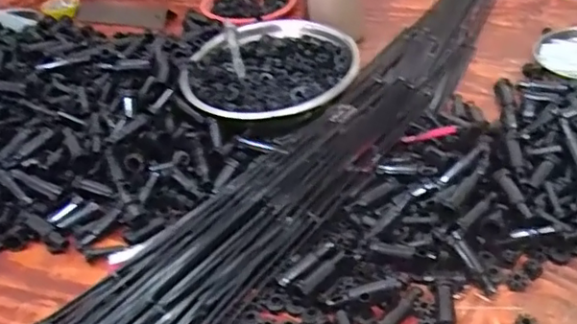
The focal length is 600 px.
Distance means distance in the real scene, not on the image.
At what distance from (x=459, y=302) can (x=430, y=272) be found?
0.128 feet

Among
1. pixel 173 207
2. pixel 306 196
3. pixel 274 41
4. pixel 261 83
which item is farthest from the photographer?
pixel 274 41

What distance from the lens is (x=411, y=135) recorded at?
2.327 feet

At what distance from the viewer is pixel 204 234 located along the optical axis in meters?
0.60

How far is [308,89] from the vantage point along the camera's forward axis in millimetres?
762

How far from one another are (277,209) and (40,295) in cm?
26.9

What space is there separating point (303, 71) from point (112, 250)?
348 mm

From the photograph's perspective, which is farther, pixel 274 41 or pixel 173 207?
pixel 274 41

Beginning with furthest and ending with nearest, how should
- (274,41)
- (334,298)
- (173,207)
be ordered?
(274,41), (173,207), (334,298)

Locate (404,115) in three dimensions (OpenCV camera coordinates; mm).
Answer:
(138, -55, 708)

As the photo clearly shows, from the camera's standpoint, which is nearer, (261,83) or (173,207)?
(173,207)

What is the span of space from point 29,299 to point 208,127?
0.28 m

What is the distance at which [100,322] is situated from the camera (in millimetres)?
545

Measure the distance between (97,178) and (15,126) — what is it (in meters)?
0.15

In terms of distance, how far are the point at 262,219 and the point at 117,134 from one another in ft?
0.83

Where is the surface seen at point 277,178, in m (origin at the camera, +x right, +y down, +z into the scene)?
(-0.010, 0.018, 0.631)

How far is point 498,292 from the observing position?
1.770 feet

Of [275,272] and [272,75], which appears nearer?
[275,272]

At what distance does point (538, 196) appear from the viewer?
585 mm

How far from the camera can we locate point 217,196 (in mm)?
646

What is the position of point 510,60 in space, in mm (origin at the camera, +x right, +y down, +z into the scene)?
(316, -145, 842)

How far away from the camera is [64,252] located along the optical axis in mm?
680

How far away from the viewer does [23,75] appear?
876 millimetres
